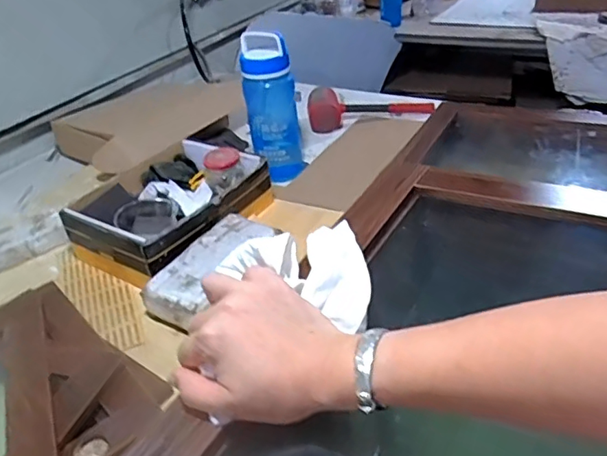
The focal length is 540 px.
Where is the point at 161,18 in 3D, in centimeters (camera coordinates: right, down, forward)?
(-42.6, -63.0, 162.3)

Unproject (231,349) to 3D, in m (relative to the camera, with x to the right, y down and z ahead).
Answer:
(-0.045, 0.077, 0.340)

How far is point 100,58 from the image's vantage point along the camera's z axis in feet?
5.164

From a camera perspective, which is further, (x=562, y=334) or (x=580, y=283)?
(x=580, y=283)

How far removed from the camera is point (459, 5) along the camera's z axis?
2048 millimetres

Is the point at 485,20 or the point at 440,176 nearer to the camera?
the point at 440,176

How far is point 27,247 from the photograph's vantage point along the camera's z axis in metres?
0.944

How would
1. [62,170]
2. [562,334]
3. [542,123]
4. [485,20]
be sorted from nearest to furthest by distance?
[562,334], [542,123], [62,170], [485,20]

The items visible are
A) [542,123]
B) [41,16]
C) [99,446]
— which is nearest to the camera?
[99,446]

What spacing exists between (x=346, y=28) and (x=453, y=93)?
0.534 m

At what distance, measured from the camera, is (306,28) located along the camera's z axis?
188.4 cm

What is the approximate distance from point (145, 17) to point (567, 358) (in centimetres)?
162.4

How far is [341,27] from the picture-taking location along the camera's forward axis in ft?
6.202

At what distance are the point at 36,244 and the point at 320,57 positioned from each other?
1.343m

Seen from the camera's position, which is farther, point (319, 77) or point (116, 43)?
point (319, 77)

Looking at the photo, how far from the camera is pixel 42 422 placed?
1.857ft

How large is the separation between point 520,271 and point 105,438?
18.30 inches

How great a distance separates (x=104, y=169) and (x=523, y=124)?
0.859m

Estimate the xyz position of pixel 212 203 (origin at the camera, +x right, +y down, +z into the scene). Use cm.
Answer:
(-14.6, -3.9, 86.8)

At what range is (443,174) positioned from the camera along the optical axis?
579 millimetres

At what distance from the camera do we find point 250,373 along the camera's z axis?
1.099 feet

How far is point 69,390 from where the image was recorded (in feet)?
2.031

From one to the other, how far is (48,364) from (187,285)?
19.7cm
